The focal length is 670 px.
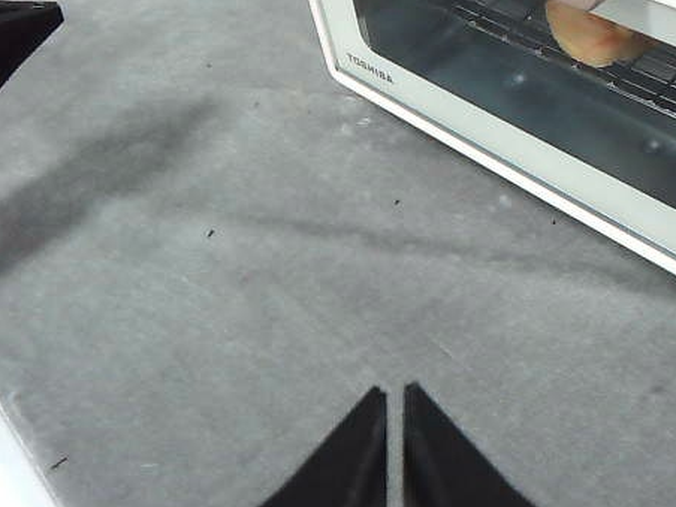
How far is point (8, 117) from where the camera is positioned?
563 millimetres

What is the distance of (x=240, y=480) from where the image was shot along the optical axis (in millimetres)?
352

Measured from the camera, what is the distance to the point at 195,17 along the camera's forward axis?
595mm

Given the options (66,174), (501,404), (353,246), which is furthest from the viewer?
(66,174)

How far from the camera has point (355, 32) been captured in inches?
16.93

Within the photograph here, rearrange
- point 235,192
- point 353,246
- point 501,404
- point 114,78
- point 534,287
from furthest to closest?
point 114,78 → point 235,192 → point 353,246 → point 534,287 → point 501,404

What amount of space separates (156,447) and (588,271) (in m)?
0.26

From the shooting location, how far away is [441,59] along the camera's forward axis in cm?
47.3

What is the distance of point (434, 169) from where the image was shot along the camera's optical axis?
0.44 metres

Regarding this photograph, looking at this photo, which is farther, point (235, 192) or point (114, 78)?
point (114, 78)

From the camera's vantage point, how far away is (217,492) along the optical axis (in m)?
0.35

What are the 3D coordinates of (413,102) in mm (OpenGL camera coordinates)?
(49, 99, -436)

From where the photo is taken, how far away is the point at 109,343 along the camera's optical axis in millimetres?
417

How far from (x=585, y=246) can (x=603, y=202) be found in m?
0.04

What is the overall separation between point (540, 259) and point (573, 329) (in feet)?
0.16

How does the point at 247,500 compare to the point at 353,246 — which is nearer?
the point at 247,500

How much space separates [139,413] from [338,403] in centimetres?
11.2

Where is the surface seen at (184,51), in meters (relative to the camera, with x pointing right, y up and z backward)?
(-0.126, 0.168, -0.571)

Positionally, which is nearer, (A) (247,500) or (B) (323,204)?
(A) (247,500)

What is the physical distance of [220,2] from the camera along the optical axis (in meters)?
0.60

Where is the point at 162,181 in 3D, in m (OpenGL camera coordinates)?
(-0.123, 0.051, -0.487)

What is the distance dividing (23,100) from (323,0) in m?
0.29

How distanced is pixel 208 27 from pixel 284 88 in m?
0.11
